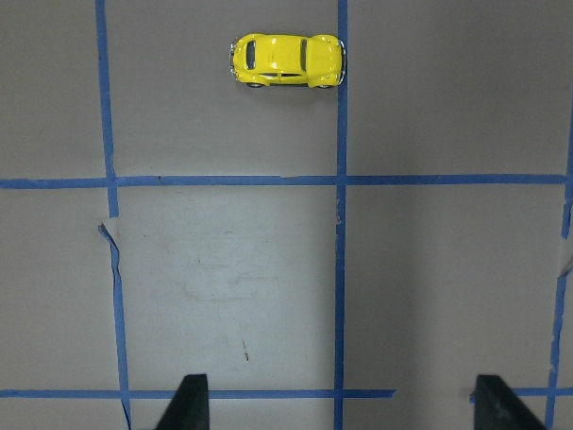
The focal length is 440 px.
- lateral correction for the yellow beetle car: left
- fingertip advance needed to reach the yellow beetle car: 273 millimetres
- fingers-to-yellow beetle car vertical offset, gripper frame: up 185 millimetres
